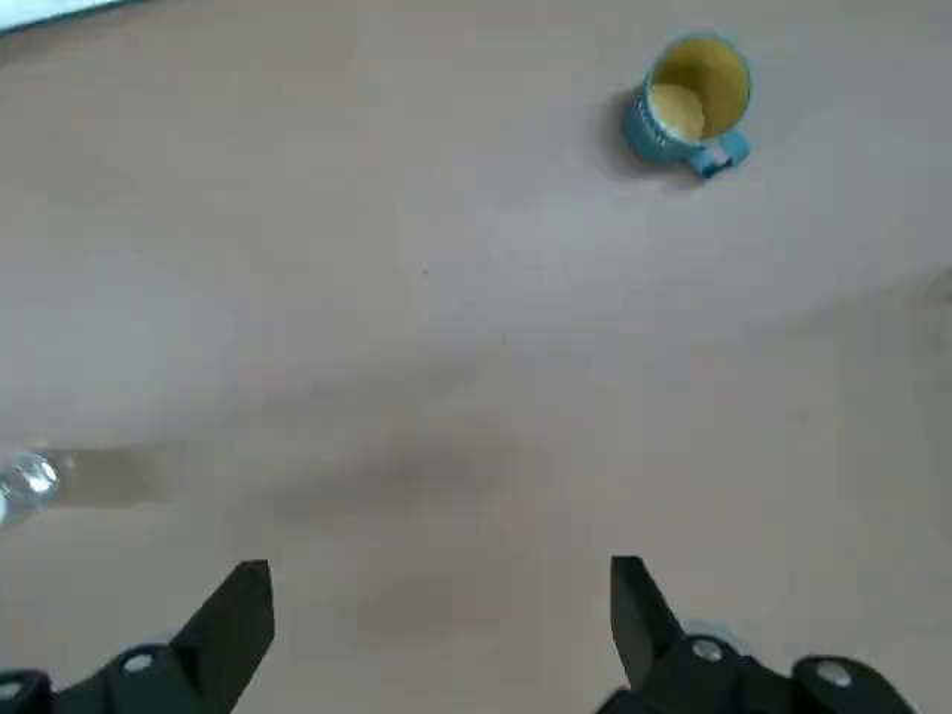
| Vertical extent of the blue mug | 5.3 centimetres. |
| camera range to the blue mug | 51.5 centimetres. |
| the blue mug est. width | 9.6 centimetres. |
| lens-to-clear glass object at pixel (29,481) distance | 57.2 centimetres. |
